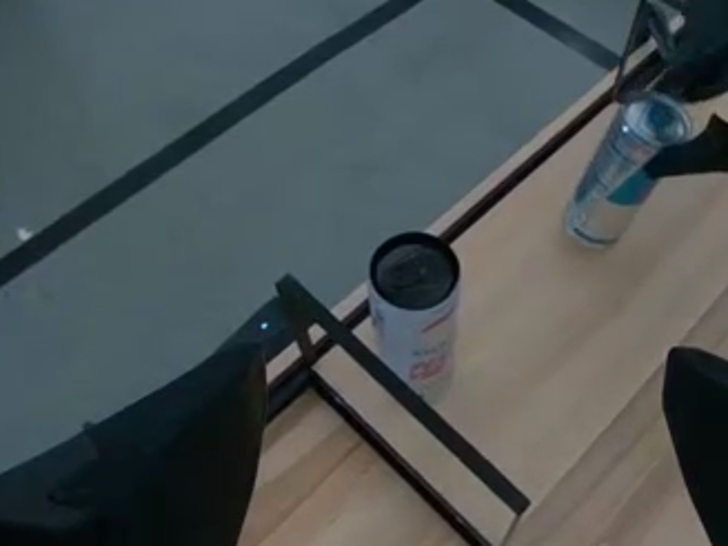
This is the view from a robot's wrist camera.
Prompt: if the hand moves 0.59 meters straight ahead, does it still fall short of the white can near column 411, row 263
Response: no

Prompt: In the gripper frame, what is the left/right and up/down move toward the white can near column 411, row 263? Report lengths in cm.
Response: 1.6 centimeters left, 9.4 centimeters down

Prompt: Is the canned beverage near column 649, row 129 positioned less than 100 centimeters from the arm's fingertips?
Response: yes

